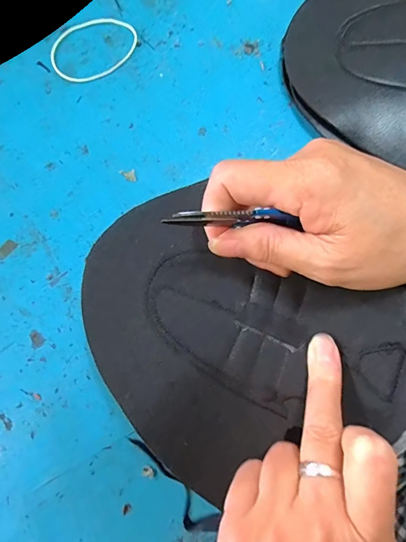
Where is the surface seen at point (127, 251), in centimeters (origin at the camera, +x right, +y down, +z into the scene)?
(-4.2, -1.1, 21.1)

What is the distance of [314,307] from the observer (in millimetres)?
213

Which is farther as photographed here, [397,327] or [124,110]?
[124,110]

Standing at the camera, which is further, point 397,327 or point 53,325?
point 53,325

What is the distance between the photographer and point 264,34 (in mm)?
287

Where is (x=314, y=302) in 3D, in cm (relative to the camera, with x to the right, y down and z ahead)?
(6.2, 1.8, 21.3)

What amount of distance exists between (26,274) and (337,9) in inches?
11.41

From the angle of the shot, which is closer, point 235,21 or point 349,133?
point 349,133

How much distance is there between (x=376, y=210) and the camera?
0.17m

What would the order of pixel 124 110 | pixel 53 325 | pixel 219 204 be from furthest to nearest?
pixel 124 110, pixel 53 325, pixel 219 204

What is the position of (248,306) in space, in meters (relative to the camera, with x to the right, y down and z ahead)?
(0.025, 0.020, 0.213)

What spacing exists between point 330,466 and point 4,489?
0.19m

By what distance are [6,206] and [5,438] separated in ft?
0.50

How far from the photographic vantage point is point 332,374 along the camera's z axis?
196 mm

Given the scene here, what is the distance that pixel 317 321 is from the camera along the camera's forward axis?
212mm

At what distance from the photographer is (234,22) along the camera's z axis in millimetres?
291

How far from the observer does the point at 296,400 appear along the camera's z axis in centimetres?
20.8

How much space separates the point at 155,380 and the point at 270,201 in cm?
10.7

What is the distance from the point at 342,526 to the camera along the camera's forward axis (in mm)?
152

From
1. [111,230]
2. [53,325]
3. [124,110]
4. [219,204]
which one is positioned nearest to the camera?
[219,204]

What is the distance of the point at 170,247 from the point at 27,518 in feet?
0.60

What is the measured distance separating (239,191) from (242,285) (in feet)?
0.19

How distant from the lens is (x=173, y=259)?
21.4 centimetres
